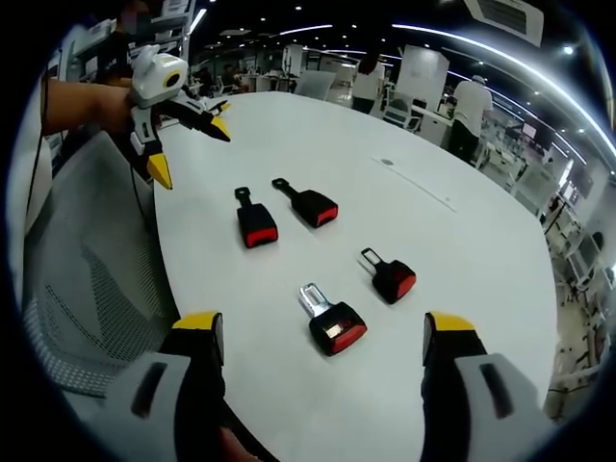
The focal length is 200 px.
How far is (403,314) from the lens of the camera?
0.781 feet

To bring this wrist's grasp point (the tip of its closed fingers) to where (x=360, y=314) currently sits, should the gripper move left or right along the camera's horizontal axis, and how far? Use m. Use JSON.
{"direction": "right", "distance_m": 0.054}

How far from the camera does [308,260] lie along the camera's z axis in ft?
0.942

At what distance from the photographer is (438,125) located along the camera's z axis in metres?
2.445

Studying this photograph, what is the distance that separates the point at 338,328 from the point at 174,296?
0.674 feet

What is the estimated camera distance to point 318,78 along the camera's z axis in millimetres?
1406

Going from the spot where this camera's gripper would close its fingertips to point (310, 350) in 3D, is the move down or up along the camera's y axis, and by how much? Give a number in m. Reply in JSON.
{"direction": "down", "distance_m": 0.068}

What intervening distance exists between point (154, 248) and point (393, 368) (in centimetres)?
38.4

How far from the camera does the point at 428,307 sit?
249mm

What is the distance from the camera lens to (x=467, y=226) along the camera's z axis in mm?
432

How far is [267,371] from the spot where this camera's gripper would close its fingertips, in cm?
10.7

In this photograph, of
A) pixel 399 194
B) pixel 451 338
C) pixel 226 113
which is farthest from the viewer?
pixel 226 113

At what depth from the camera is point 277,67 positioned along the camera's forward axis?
3559mm

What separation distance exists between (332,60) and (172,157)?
18.589 feet

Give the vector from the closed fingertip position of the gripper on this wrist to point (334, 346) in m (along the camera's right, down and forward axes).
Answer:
(0.017, 0.056, 0.059)

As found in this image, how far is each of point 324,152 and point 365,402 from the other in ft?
1.962

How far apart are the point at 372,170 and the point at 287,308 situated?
45.4 centimetres

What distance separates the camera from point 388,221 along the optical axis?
0.383m

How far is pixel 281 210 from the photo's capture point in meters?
0.362

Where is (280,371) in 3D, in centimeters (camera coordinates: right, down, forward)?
(-3.4, 14.4, 17.2)

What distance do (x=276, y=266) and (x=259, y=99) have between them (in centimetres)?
138.4

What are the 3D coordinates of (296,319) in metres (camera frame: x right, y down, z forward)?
(-0.020, 0.102, 0.220)

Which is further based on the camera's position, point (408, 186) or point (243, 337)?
point (408, 186)

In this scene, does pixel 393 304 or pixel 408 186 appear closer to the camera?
pixel 393 304

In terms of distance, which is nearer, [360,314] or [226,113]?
[360,314]

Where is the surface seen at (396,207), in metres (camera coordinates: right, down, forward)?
(0.182, -0.052, 0.426)

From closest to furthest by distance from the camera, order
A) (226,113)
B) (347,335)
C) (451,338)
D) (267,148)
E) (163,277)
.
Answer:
(451,338) < (347,335) < (163,277) < (267,148) < (226,113)
